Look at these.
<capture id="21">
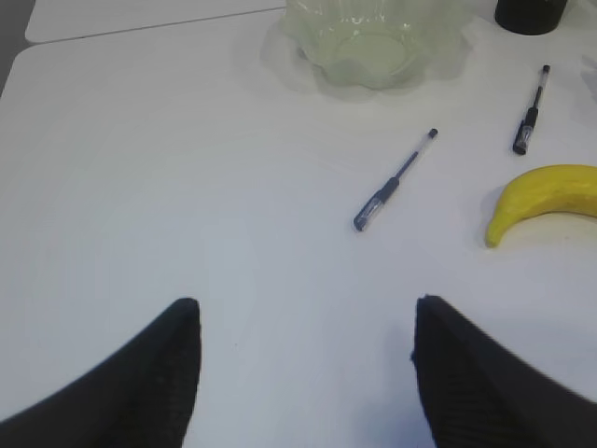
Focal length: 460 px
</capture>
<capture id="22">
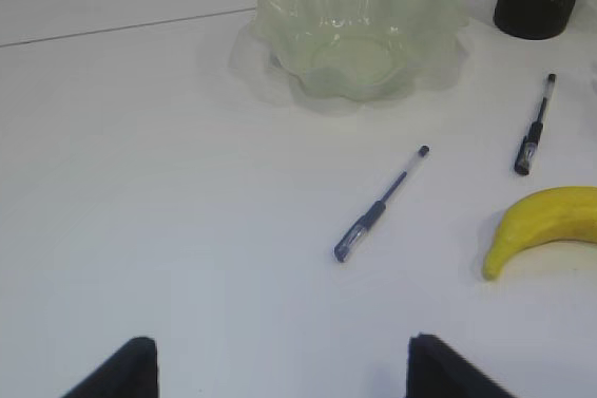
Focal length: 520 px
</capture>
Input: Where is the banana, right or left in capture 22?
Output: Right
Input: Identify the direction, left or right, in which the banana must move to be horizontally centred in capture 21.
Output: Left
